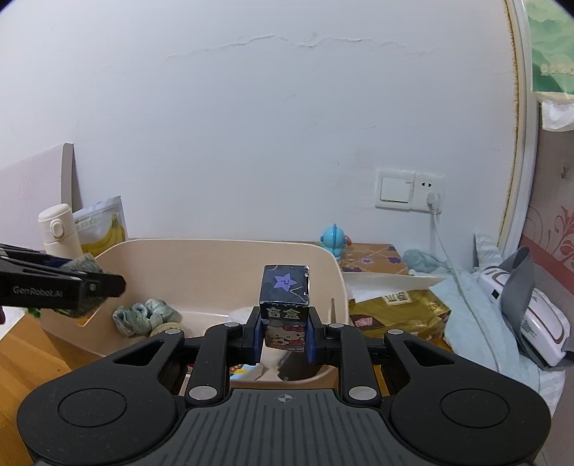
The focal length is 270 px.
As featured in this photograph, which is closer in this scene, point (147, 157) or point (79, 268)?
point (79, 268)

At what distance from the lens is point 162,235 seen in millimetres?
639

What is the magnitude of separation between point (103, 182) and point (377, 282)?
68.6 cm

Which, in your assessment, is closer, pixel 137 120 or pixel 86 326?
pixel 86 326

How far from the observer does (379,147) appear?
536mm

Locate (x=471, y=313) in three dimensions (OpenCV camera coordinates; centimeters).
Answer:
(28.8, 11.9, 33.8)

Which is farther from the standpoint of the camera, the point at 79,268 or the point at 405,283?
the point at 405,283

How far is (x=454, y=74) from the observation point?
1.479 ft

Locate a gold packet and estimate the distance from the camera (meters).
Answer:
(396, 309), 0.281 meters

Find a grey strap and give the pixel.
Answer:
(517, 290)

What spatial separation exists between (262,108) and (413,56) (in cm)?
35.2

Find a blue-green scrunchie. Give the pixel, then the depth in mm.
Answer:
[146, 316], 324 mm

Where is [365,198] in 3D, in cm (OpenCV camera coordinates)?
(17.2, -7.7, 57.9)

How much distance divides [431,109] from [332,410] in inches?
24.51

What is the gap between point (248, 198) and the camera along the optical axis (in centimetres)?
59.4

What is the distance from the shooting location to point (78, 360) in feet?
0.529

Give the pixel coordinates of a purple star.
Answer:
(285, 305)

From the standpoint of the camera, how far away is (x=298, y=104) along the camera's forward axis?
0.513 m

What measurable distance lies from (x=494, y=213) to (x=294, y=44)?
63.2 centimetres

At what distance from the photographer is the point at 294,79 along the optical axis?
493 millimetres

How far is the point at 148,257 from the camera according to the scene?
34.2 centimetres
